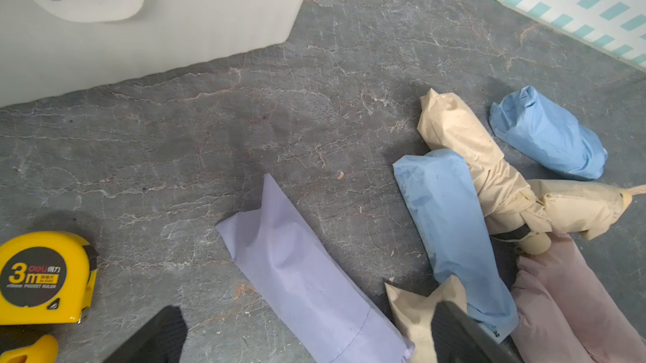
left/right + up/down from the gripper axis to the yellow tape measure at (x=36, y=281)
It's 6.7 inches to the left and 1.9 inches down in the gripper's frame.

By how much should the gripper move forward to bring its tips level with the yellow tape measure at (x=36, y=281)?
2.4 inches along the approach axis.

